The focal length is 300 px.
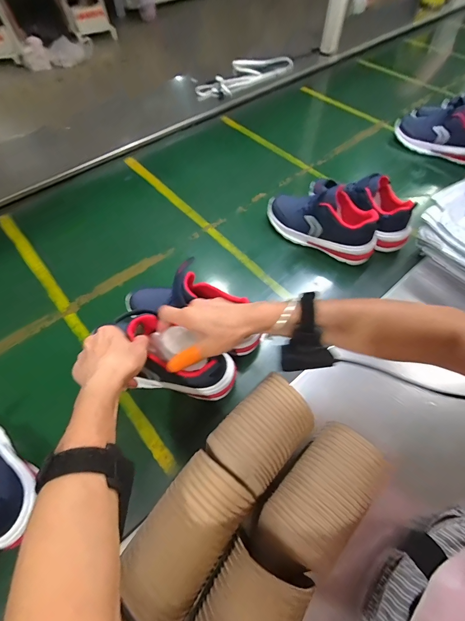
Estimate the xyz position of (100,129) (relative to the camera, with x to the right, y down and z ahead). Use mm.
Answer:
(-707, -969, 1596)

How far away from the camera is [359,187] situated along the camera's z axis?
0.610 metres

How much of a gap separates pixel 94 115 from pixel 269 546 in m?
1.948

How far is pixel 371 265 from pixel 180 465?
0.542m

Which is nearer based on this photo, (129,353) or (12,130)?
(129,353)

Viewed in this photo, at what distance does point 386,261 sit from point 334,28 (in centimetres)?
85.7

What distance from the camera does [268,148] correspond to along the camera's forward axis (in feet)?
2.838

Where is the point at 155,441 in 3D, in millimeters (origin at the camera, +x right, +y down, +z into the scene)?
(-118, 200, 454)

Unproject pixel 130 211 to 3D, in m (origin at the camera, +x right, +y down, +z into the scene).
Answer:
(-0.249, -0.242, 0.727)

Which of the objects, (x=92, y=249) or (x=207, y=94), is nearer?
(x=92, y=249)

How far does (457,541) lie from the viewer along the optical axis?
32.3 centimetres

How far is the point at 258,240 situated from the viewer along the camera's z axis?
69.3 cm

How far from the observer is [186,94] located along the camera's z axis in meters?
1.462

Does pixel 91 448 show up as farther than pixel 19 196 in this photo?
No

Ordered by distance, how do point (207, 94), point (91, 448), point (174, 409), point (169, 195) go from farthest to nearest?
point (207, 94) > point (169, 195) > point (174, 409) > point (91, 448)

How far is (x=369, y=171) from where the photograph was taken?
0.997m

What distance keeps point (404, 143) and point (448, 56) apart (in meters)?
0.572

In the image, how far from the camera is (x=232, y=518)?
0.270 meters

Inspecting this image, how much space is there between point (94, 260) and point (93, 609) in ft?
2.051

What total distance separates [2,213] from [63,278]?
0.272 m

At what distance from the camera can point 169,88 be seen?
1.446m

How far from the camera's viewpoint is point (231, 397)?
513 millimetres

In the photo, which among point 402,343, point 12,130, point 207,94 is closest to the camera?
point 402,343
